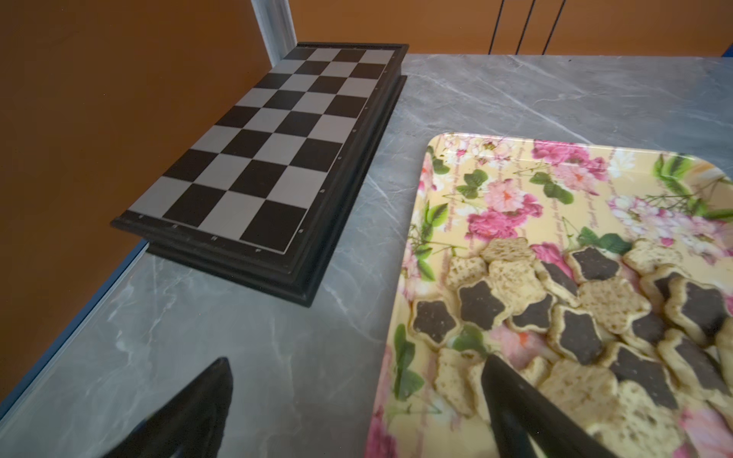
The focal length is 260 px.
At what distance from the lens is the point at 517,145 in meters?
0.23

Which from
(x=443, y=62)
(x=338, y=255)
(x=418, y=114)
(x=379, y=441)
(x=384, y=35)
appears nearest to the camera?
(x=379, y=441)

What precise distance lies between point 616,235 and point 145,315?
13.36 inches

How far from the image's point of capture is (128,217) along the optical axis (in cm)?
19.0

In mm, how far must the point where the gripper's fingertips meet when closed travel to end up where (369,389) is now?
60

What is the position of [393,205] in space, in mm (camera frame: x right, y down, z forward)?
(30, -16, 221)

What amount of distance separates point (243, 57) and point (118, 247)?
298 mm

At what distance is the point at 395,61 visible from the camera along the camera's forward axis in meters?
0.30

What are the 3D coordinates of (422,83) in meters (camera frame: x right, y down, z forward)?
(0.084, -0.175, 0.339)

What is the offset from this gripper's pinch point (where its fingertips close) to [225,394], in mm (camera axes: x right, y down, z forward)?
(-47, 6, -4)

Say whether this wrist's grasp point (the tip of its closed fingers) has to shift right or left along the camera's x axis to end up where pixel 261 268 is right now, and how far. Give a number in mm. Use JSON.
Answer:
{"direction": "left", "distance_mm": 59}

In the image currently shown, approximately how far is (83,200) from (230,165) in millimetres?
130

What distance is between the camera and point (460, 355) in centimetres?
13.9

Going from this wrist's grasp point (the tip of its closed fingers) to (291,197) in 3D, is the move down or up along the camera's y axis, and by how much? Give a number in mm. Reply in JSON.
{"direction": "up", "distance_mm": 69}

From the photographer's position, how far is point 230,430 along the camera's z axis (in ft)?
0.46

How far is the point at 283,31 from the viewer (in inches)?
17.03

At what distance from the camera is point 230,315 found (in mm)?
178

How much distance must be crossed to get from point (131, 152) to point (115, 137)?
17 mm

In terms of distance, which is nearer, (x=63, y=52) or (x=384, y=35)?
(x=63, y=52)

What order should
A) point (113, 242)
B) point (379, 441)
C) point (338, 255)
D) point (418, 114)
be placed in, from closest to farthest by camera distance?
1. point (379, 441)
2. point (338, 255)
3. point (113, 242)
4. point (418, 114)

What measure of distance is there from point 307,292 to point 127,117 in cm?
24.6

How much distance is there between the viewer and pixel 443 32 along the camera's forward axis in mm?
391

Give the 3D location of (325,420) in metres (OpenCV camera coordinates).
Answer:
(-0.018, 0.097, 0.136)

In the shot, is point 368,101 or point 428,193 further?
point 368,101

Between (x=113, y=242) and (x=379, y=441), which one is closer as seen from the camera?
(x=379, y=441)

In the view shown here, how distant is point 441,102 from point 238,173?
0.795ft

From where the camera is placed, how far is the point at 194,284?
0.640ft
